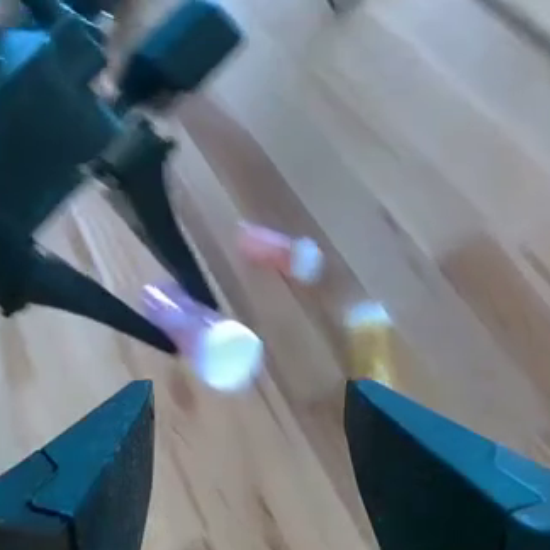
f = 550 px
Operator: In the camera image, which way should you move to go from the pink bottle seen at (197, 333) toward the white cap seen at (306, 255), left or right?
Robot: right
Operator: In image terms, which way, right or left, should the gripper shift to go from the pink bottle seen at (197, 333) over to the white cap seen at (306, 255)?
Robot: right
